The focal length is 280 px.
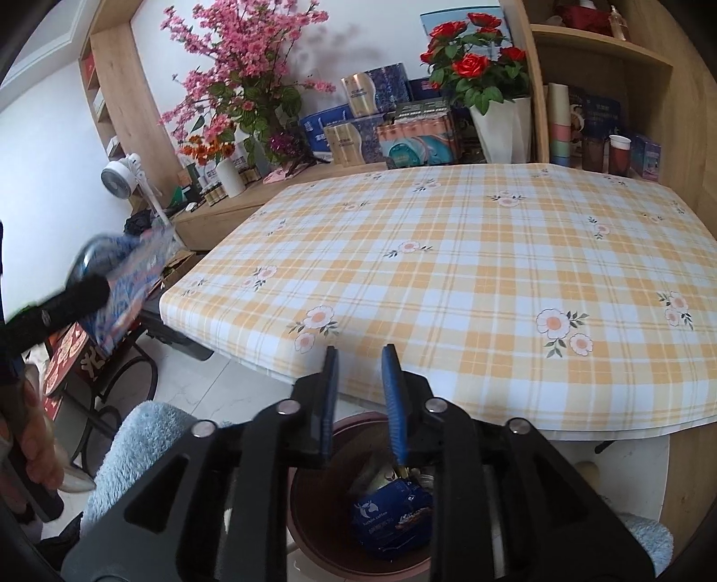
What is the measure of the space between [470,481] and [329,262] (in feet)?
1.278

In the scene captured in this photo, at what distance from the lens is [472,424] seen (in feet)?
0.217

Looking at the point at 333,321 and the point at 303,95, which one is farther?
the point at 303,95

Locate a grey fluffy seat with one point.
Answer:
[135,452]

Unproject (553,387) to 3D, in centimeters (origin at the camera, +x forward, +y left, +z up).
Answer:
(18.3, -16.7, -8.6)

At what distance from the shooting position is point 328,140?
0.920m

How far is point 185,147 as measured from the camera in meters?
1.029

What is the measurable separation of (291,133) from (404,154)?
2.057 ft

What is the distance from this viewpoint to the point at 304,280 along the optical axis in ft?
1.337

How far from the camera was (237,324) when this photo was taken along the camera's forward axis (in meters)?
0.371

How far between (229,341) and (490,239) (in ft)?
1.323

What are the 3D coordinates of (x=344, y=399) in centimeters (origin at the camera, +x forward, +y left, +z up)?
(27.2, 1.6, -11.7)

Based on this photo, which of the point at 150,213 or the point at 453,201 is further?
the point at 150,213

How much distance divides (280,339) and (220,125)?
31.54 inches

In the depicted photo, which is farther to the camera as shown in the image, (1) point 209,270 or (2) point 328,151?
(2) point 328,151

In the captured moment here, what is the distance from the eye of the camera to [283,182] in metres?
1.066

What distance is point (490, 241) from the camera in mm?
351

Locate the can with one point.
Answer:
(121,278)

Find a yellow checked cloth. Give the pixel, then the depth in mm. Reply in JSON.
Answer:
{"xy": [471, 269], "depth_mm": 323}

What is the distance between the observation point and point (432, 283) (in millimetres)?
324
